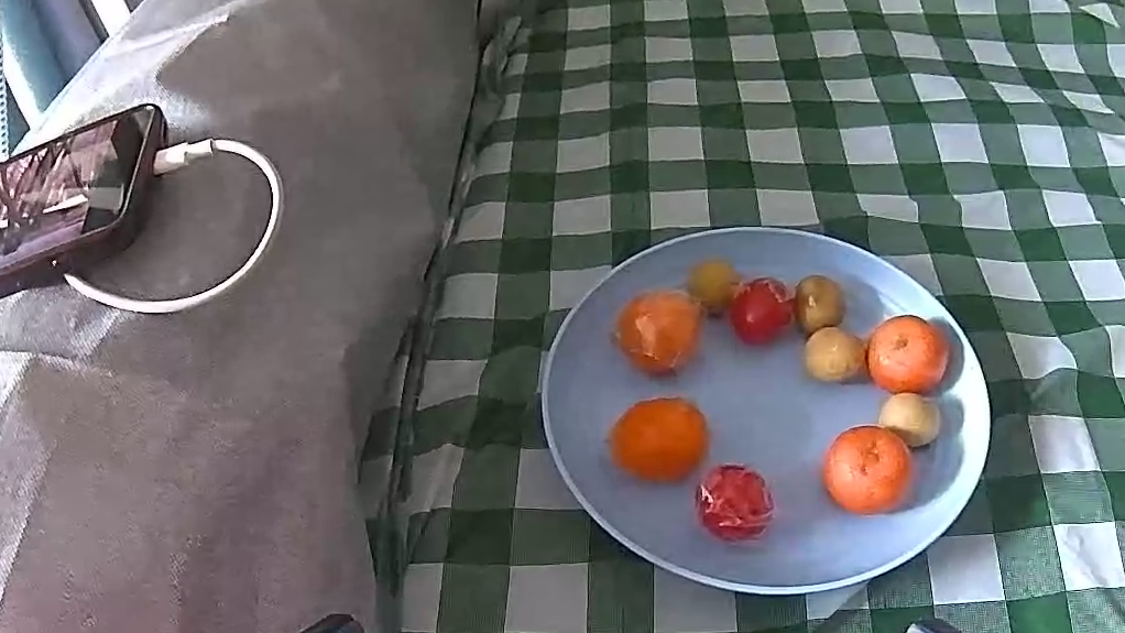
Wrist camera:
Q: Reading this image like a line of Arabic text, which would you reach first, the orange fruit at (661, 434) or the phone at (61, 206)?
1: the orange fruit
2: the phone
A: 1: the orange fruit
Q: Would a left-to-right scan of this photo reach the small tan fruit at (905, 414) before the phone?
1: yes
2: no
A: 2: no
Q: Want the small tan fruit at (905, 414) closer to the image centre? Push it from which side, right or left?
1: right
2: left
A: 1: right
Q: Ranked by vertical place in the image, with rank 1 nearest the top edge, which of the small tan fruit at (905, 414) or the phone has the lower-numbered rank?
1: the phone
2: the small tan fruit
A: 1: the phone
Q: Sorting items by how far they are from the camera, closest first, does the small tan fruit at (905, 414) come after the phone?
1: no
2: yes
A: 2: yes
